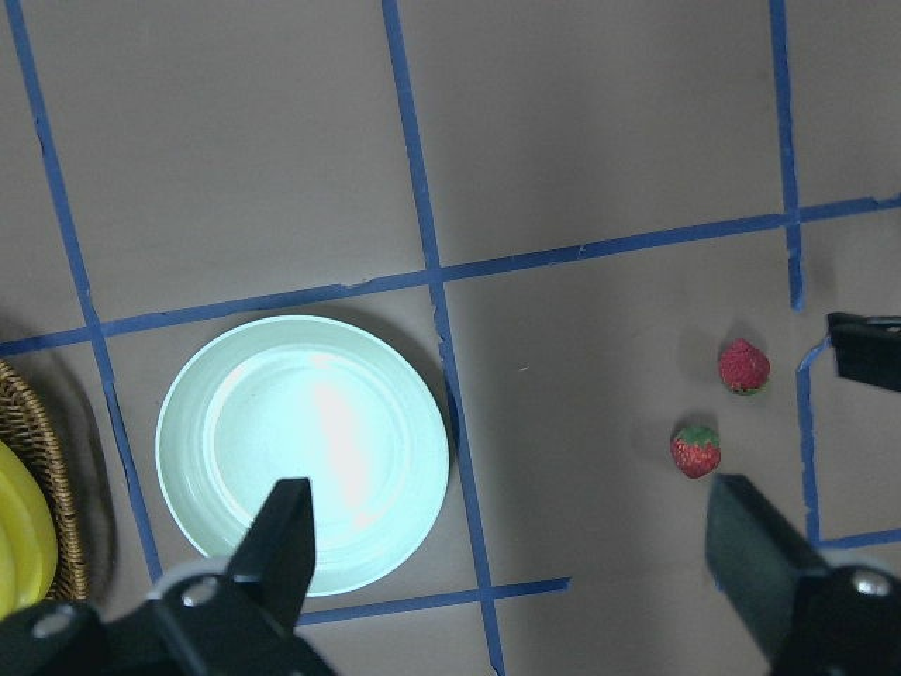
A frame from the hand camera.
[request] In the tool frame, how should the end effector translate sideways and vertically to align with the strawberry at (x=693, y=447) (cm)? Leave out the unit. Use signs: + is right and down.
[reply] +13.6, +9.1
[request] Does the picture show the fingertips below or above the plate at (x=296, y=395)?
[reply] Below
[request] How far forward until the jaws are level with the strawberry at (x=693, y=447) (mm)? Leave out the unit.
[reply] 267
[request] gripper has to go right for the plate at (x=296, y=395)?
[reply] No
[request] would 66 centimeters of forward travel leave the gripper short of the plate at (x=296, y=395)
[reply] No
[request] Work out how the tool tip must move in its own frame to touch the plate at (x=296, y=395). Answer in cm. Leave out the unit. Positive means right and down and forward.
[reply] -13.2, +6.3, +28.6
